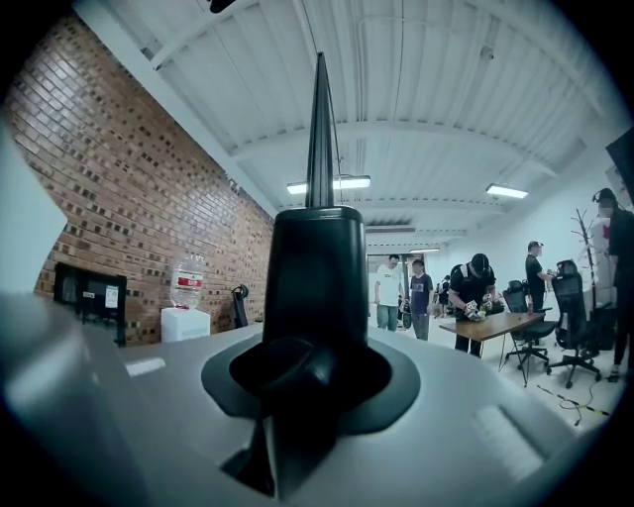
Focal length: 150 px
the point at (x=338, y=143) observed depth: 159.2 cm
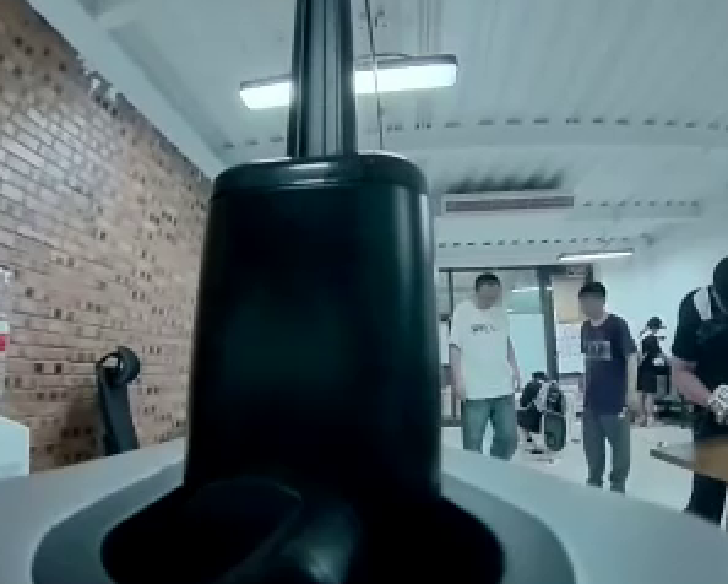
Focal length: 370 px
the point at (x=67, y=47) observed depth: 107.9 cm
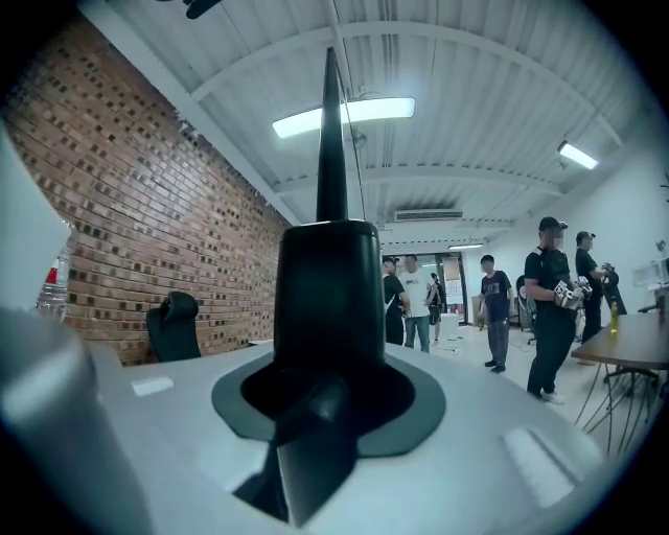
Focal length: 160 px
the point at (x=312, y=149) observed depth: 158.9 cm
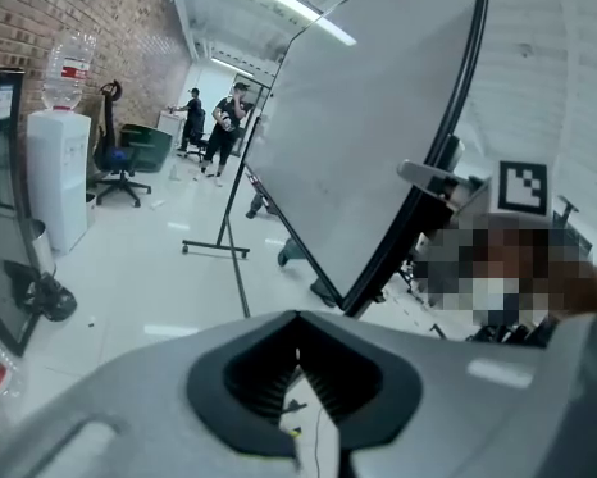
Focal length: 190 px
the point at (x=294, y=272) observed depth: 176.8 cm
